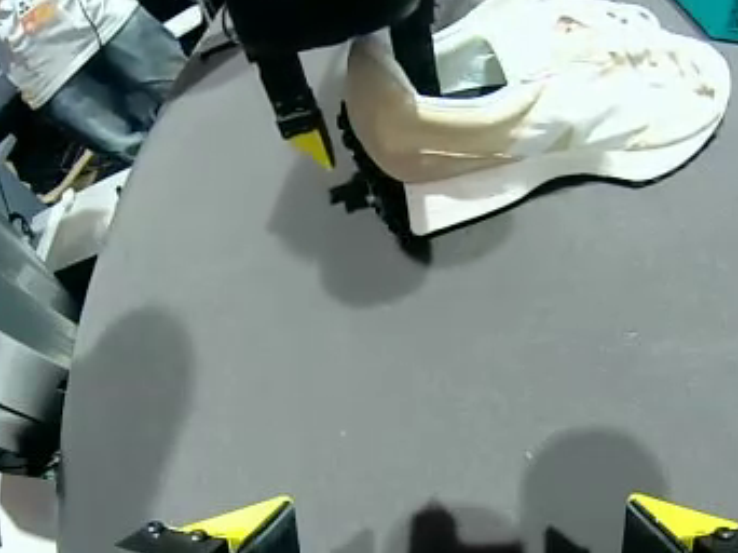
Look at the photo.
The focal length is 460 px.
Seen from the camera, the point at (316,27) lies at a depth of 14.7 centimeters.
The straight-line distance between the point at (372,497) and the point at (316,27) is 21.3 centimeters.
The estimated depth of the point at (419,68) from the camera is 23.5 centimeters.
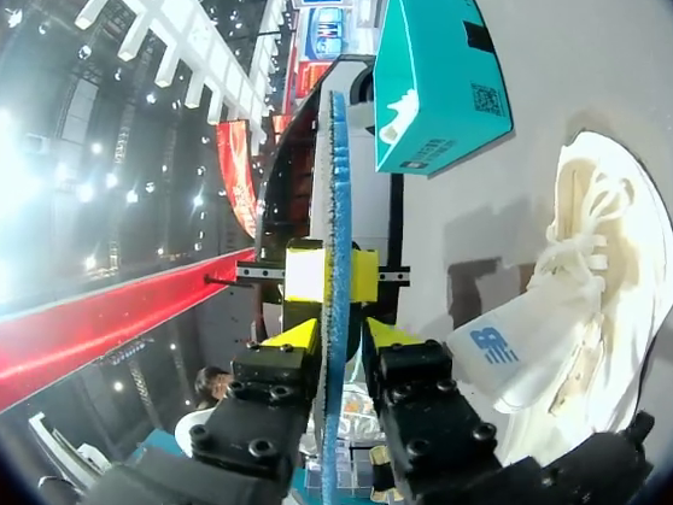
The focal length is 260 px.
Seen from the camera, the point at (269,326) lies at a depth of 270.2 centimeters.
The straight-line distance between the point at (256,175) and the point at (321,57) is 369.1 centimeters.
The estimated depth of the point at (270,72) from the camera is 584.9 centimeters.
